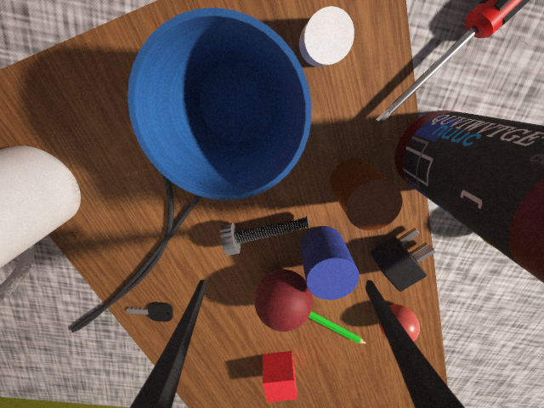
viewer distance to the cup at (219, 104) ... 20.9 cm
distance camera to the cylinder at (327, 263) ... 21.5 cm
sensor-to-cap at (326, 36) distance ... 16.8 cm
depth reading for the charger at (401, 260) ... 23.7 cm
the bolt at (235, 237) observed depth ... 24.2 cm
